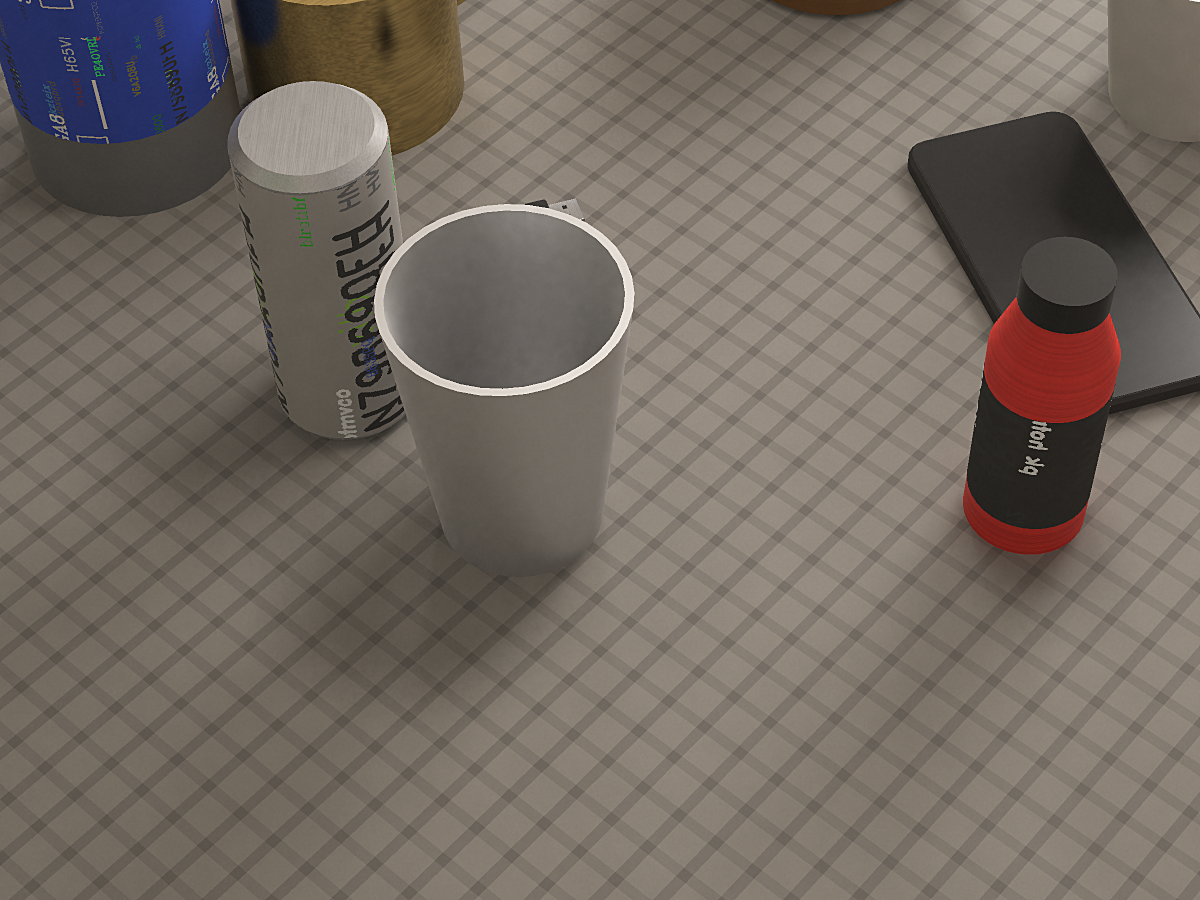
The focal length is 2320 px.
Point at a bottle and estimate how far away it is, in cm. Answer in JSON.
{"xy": [1044, 400], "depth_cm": 74.7}
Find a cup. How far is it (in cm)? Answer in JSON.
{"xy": [504, 332], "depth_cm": 80.3}
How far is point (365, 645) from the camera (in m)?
0.794
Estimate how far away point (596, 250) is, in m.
0.759
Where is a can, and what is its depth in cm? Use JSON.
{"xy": [320, 250], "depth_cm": 76.9}
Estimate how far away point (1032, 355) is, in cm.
74.1
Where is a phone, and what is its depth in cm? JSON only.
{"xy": [1052, 196], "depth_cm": 91.0}
